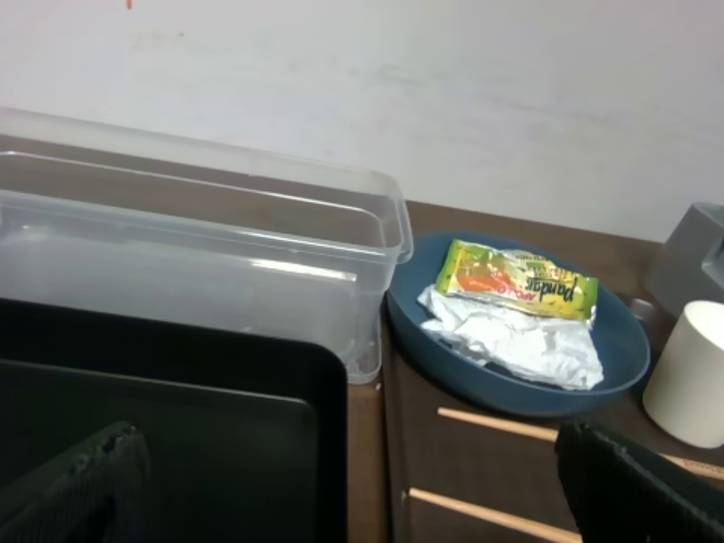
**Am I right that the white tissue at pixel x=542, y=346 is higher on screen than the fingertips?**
Yes.

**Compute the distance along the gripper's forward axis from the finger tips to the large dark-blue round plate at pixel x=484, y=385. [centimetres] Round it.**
18 cm.

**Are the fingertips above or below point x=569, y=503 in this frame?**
Above.

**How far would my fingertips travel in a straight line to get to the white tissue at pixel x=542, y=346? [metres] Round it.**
0.32 m.

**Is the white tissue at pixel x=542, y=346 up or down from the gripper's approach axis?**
Down.

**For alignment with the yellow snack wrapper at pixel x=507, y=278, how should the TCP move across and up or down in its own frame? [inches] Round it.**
Right 6 in; down 5 in.

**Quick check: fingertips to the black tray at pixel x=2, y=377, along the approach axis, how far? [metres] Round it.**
0.16 m.

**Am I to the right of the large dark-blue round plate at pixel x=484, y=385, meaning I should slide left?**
No.

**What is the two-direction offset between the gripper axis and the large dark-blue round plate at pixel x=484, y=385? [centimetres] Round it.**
Right 9 cm; down 13 cm.

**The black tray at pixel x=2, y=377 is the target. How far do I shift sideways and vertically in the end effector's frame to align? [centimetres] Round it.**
Left 21 cm; down 11 cm.

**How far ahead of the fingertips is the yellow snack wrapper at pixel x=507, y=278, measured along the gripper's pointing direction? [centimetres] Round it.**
32 cm.

